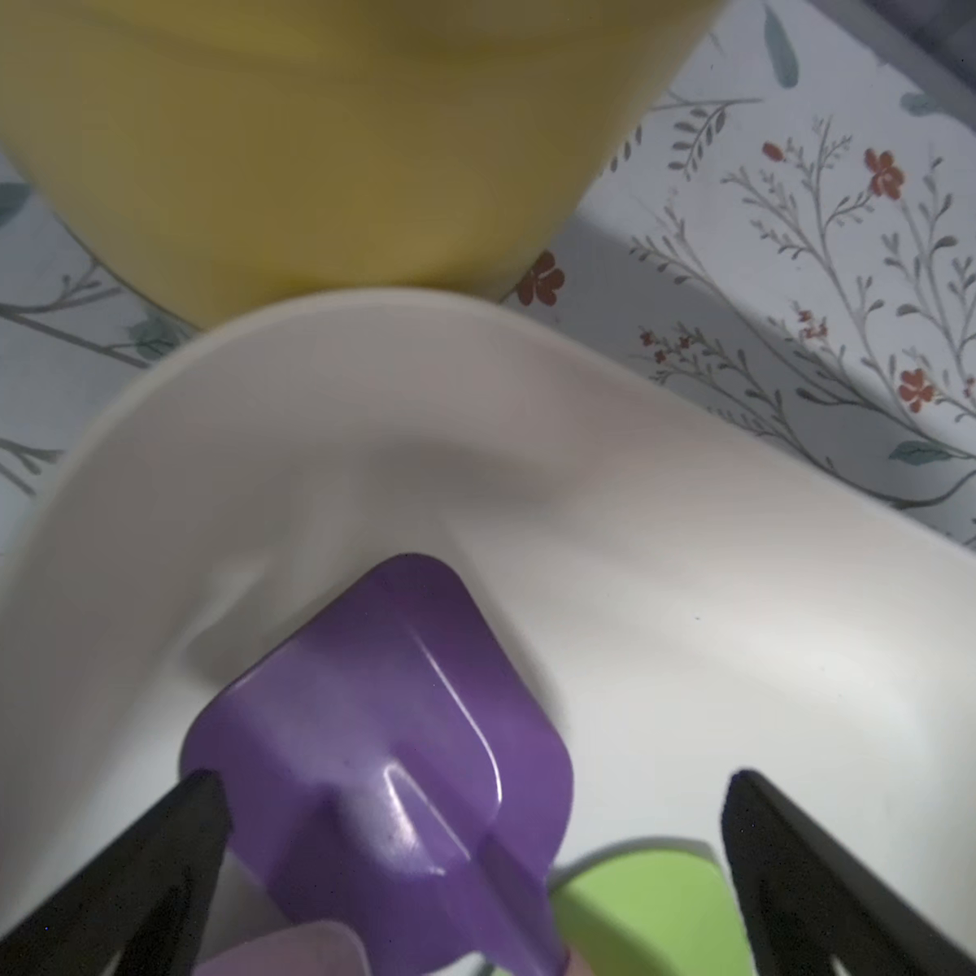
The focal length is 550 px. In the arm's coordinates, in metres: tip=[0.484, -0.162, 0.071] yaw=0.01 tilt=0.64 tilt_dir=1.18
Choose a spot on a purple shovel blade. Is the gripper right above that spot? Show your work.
Purple shovel blade: at (383, 747)
Spot straight below the gripper: (427, 729)
Offset right in the picture ≈ -0.010 m
Offset up in the picture ≈ -0.003 m
Picture right, in the arm's axes = (cos(yaw), sin(yaw)) = (cos(0.01), sin(0.01)) = (1.000, 0.010)
Picture up, in the arm's axes = (-sin(yaw), cos(yaw)) = (-0.010, 1.000)
Move = offset right × picture right + offset up × picture up = -0.010 × (1.000, 0.010) + (-0.003) × (-0.010, 1.000) = (-0.010, -0.003) m
Goal = tip + move = (0.484, -0.162) + (-0.010, -0.003) = (0.474, -0.165) m
Distance to move = √((-0.010)² + (-0.003)²) = 0.010 m
Lined up (within 0.02 m)? 0.010 < 0.02, so yes
